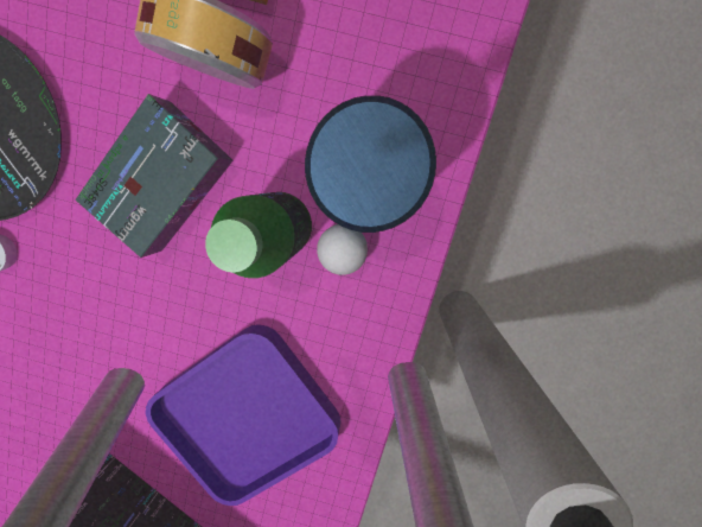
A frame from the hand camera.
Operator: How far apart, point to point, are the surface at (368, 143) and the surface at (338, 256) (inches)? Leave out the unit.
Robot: 4.2
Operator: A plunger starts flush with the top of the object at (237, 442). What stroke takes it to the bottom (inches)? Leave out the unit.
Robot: 0.8
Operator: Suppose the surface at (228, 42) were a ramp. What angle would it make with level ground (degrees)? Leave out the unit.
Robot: 41
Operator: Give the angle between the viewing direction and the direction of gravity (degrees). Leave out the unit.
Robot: 11
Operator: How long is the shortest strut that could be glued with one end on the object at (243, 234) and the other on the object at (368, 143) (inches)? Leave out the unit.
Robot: 1.0
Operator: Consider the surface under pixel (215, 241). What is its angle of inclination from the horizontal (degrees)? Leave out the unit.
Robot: 0
